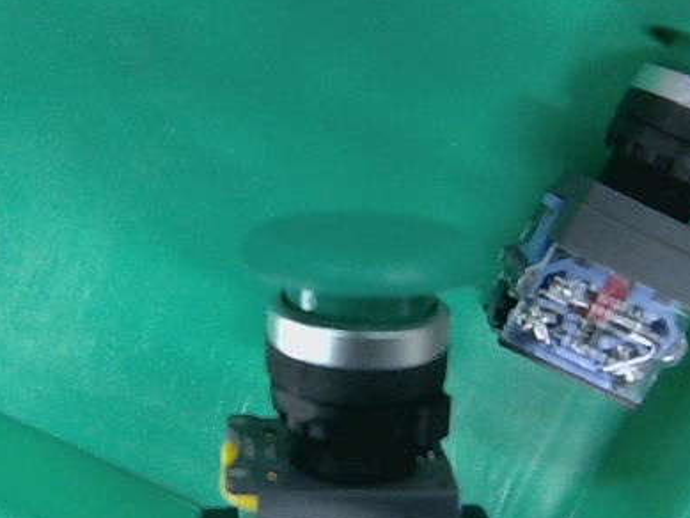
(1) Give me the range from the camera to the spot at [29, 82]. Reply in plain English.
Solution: That's 20.4 centimetres.
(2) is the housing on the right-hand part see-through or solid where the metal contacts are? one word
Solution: see-through
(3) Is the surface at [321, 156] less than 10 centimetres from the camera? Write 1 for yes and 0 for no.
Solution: 0
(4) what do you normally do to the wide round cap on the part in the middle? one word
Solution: press
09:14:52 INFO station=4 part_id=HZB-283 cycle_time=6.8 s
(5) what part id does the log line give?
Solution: HZB-283
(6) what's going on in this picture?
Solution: a green mushroom-style push button with a silver collar and black body is seen close up over a green surface, with a second switch part lying to the right.
